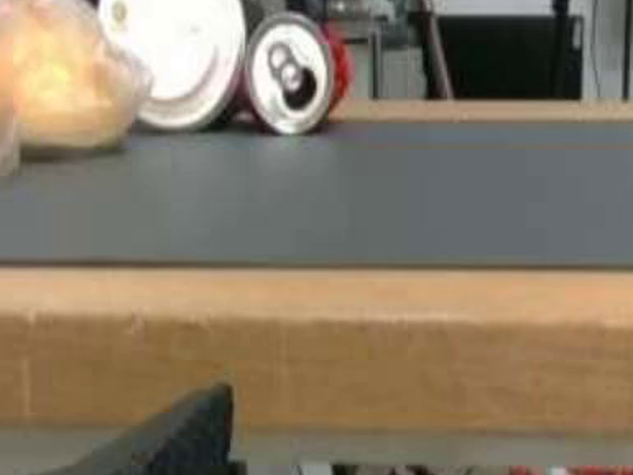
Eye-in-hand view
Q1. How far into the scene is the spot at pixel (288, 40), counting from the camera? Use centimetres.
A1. Approximately 50.7 cm

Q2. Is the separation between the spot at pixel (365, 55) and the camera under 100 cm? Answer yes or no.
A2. No

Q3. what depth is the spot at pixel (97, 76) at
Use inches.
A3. Approximately 16.5 in

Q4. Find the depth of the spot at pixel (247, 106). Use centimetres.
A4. Approximately 53.1 cm

